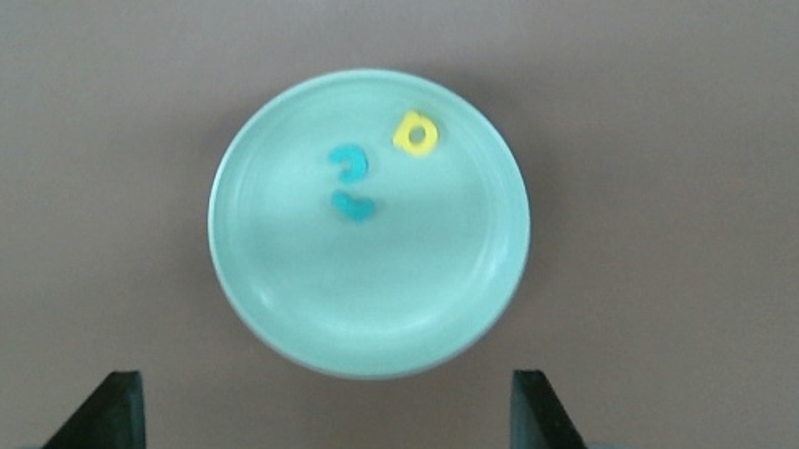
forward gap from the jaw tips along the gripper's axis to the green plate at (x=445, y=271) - 24 centimeters
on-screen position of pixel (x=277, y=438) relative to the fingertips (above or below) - below
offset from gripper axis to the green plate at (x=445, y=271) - right 6 centimeters, down 4 centimeters
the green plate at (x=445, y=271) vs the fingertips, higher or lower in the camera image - higher
